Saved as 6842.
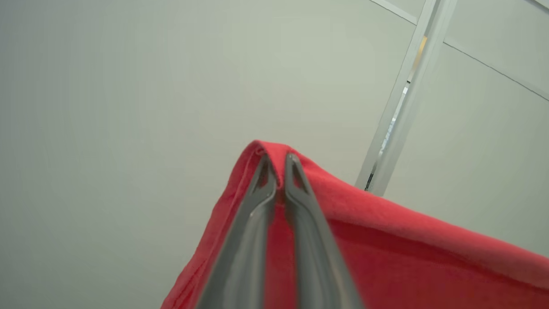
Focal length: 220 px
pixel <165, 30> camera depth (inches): 19
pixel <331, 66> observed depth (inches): 21
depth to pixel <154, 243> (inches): 20
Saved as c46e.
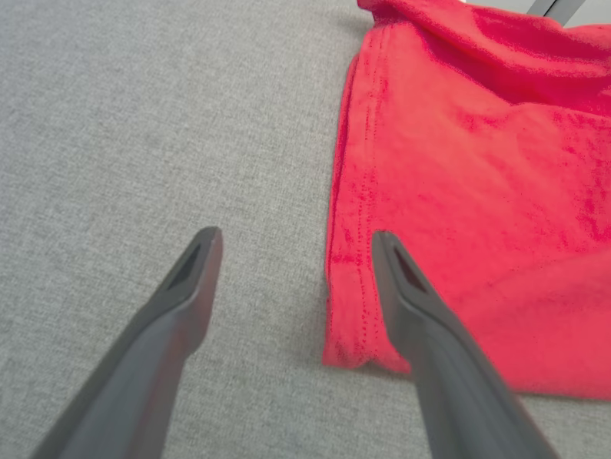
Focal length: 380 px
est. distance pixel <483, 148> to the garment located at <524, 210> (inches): 2
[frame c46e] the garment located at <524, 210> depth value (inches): 8
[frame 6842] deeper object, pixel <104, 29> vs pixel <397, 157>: pixel <397, 157>
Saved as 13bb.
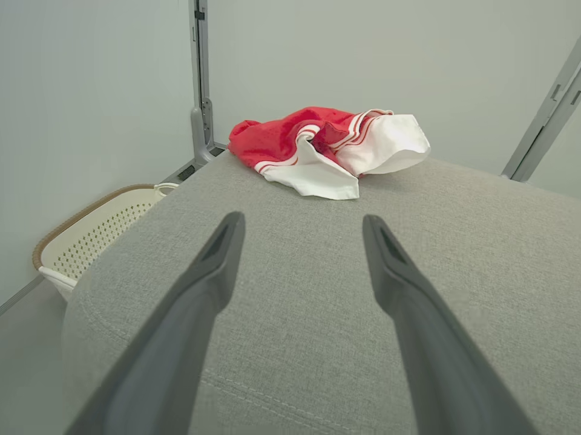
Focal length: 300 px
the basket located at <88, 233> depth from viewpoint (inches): 24
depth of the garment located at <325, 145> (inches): 16
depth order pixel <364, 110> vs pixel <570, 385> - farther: pixel <364, 110>
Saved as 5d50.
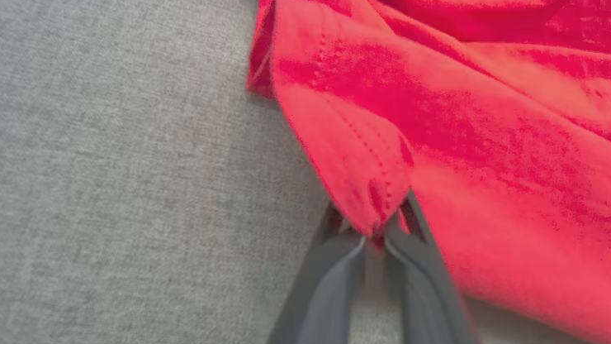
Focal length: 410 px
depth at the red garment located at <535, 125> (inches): 6
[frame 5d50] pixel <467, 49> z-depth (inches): 7
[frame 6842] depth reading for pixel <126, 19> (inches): 18
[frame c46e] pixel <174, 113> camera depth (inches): 7
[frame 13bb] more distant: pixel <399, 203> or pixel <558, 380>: pixel <399, 203>
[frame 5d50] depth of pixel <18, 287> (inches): 4
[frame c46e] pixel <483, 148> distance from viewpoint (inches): 9
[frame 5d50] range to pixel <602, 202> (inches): 6
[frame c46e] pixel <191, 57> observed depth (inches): 8
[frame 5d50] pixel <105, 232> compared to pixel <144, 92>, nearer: pixel <105, 232>
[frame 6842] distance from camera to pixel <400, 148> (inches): 23
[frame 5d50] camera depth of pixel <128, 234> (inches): 5
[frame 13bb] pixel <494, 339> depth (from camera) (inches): 10
